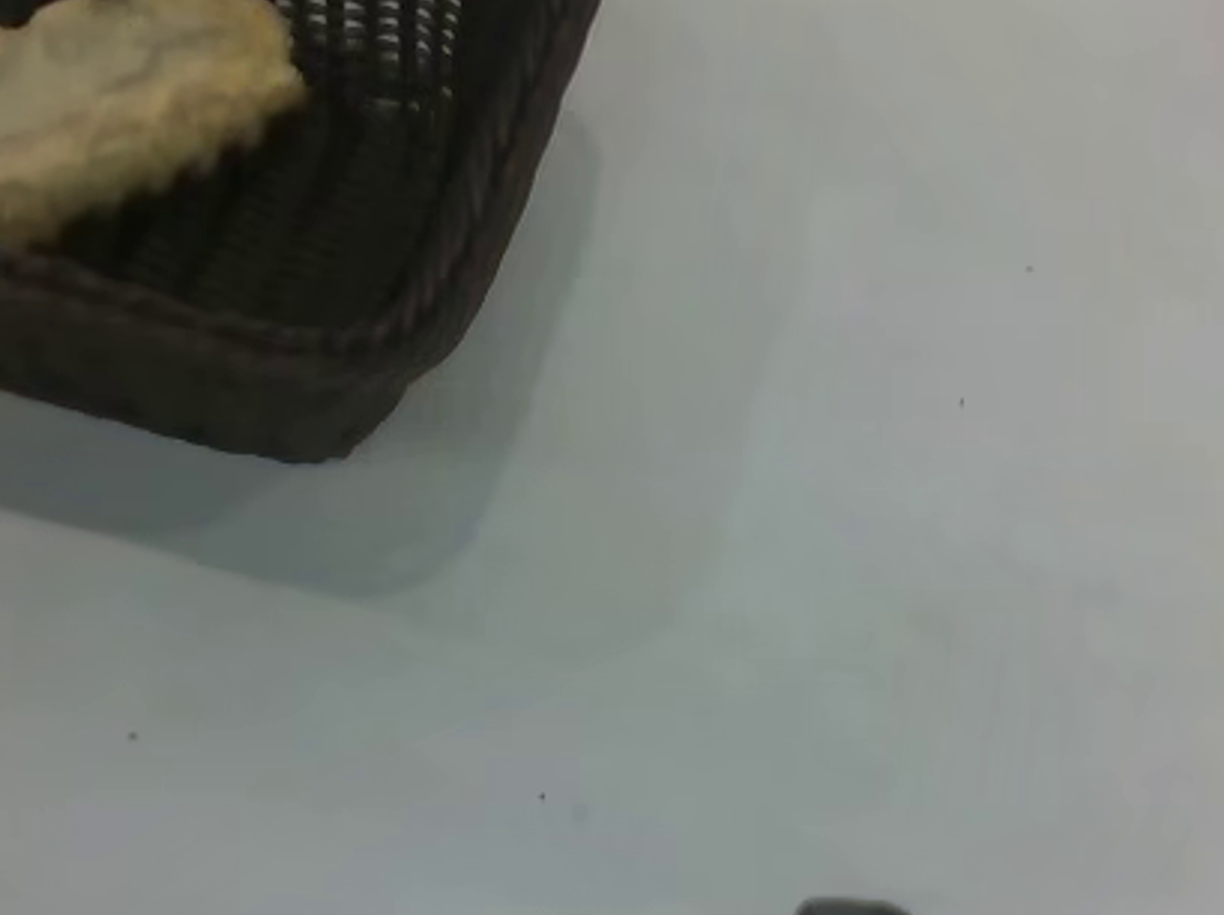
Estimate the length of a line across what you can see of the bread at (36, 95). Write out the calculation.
True size ≈ 6.1 cm
Edge pixels: (6, 28), (90, 214)
Apparent size = √((90 − 6)² + (214 − 28)²) = 204 px
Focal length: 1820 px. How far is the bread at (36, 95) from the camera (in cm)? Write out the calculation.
Distance = focal length × true size / apparent size = 1820 × 6.1 / 204 = 54.4 cm
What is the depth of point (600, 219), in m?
0.566
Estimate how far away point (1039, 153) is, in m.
0.583
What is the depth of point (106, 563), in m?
0.497
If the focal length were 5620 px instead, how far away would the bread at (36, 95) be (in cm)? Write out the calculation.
Distance = focal length × true size / apparent size = 5620 × 6.1 / 204 = 168.0 cm
